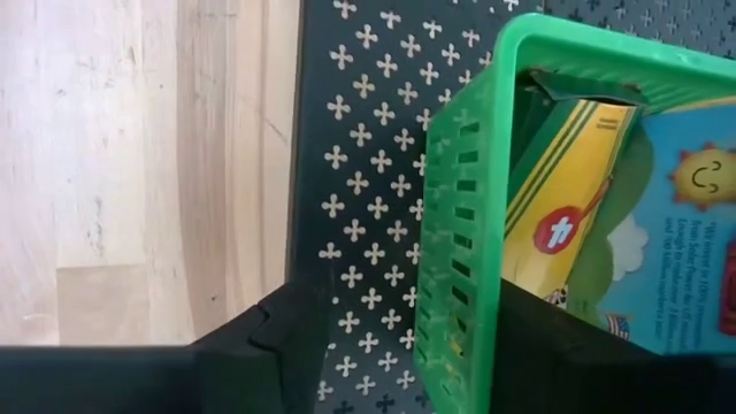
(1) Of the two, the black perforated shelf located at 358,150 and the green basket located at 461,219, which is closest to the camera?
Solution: green basket
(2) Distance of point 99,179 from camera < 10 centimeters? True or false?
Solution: false
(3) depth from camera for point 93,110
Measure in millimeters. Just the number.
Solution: 211
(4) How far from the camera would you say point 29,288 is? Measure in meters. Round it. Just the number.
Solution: 0.21
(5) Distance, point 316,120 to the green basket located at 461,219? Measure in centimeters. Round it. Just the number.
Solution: 5
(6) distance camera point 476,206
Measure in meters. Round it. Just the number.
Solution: 0.09
